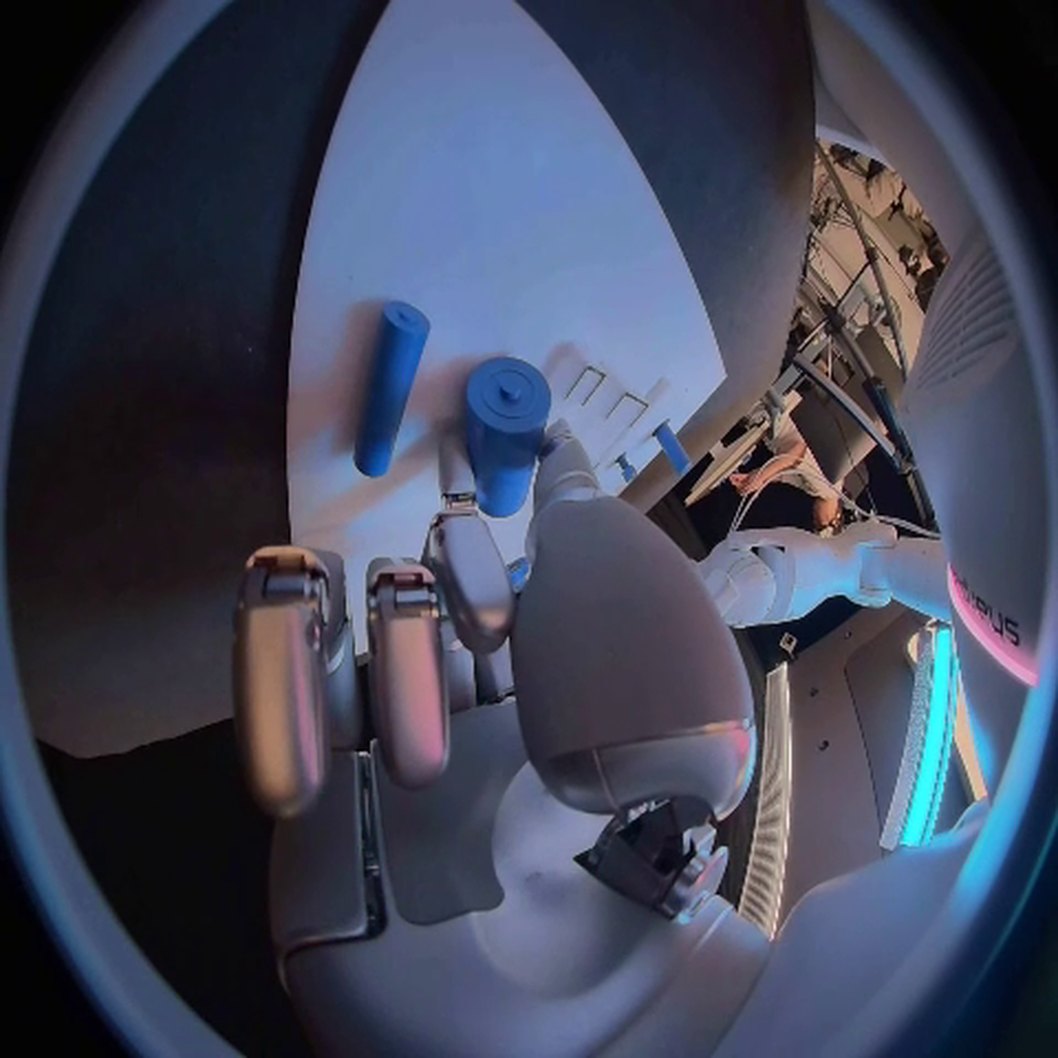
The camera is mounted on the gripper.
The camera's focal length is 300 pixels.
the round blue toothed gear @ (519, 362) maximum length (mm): no round blue toothed gear in view
the slim blue rod @ (389, 391) longest visible dimension (mm): 50
board (x, y): (486, 197)
